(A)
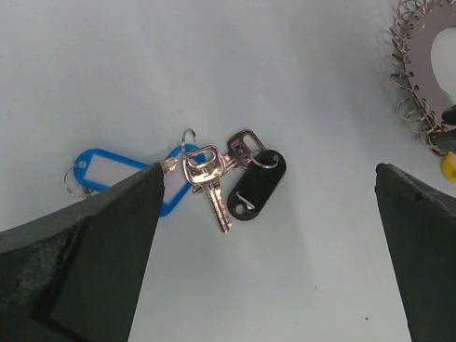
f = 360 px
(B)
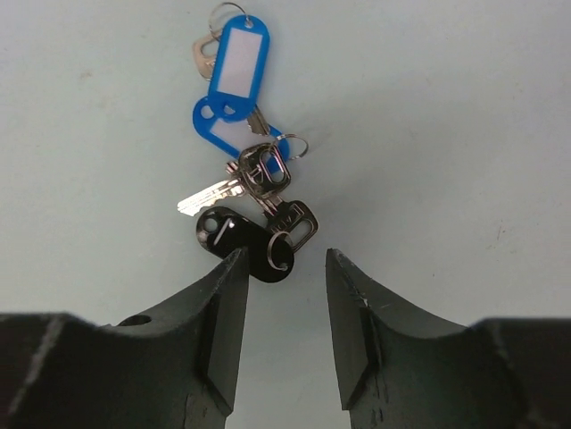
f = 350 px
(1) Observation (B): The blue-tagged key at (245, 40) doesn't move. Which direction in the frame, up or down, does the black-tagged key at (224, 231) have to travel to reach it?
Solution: up
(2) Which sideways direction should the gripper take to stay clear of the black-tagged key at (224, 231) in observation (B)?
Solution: right
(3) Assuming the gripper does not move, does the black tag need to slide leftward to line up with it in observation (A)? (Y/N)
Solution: N
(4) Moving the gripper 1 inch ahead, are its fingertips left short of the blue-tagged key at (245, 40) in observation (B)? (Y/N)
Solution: Y
